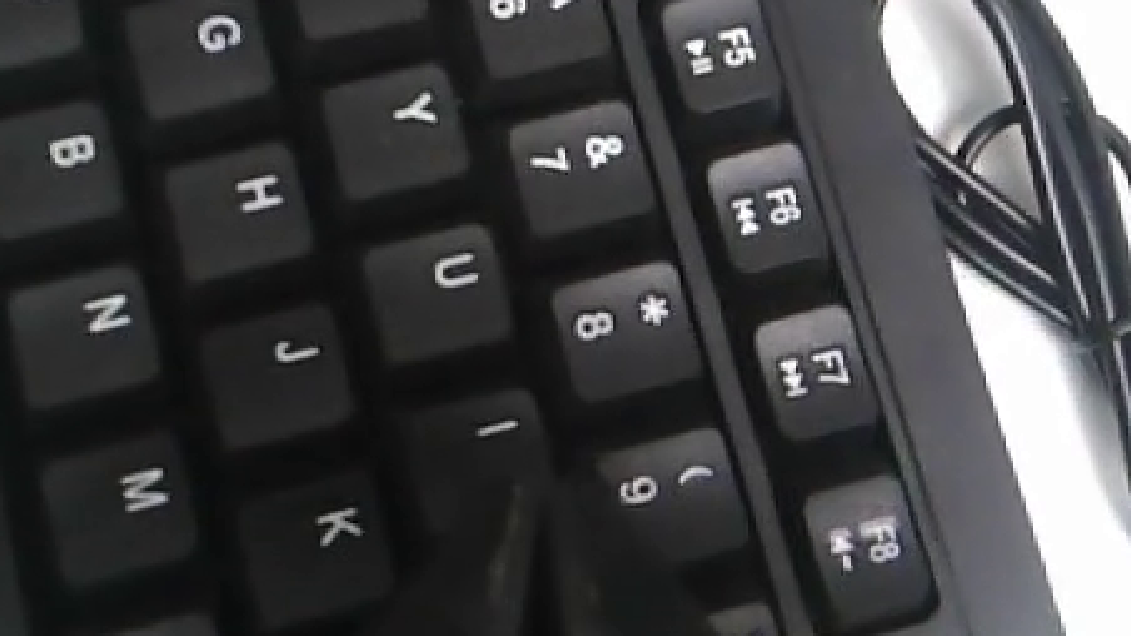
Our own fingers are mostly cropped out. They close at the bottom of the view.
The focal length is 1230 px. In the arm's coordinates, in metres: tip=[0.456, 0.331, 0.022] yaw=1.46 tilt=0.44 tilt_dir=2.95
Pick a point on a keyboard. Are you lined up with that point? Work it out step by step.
Keyboard: at (271, 141)
Where the gripper would land: (531, 610)
Error right in the image: about -0.030 m
Error up in the image: about 0.050 m
Image right, in the arm's axes = (cos(yaw), sin(yaw)) = (cos(1.46), sin(1.46)) = (0.111, 0.994)
Image up, in the arm's axes = (-sin(yaw), cos(yaw)) = (-0.994, 0.111)
Move = error right * image right + error up * image up = -0.030 * (0.111, 0.994) + 0.050 * (-0.994, 0.111) = (-0.053, -0.024) m
Target = tip + move = (0.456, 0.331) + (-0.053, -0.024) = (0.403, 0.307) m
Length of the move = sqrt((-0.053)^2 + (-0.024)^2) = 0.058 m
Lined up (within 0.02 m)? 0.058 >= 0.02, so no
